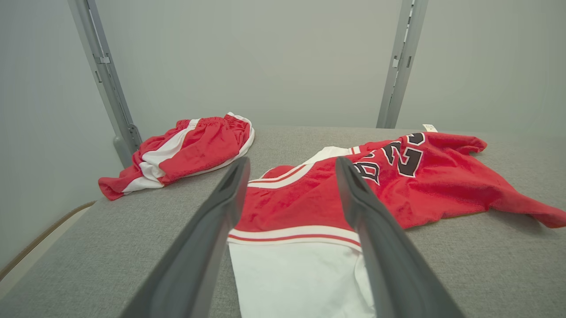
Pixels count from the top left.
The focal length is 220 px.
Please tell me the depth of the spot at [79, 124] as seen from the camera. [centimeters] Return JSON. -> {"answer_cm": 59.0}
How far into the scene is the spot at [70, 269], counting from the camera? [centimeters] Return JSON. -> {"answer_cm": 21.3}
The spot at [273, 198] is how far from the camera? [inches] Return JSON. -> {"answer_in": 10.5}
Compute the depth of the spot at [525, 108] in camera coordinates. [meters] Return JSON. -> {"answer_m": 0.753}
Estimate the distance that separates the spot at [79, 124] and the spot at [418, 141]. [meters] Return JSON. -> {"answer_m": 0.832}
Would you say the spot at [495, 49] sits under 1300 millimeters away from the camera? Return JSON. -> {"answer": true}
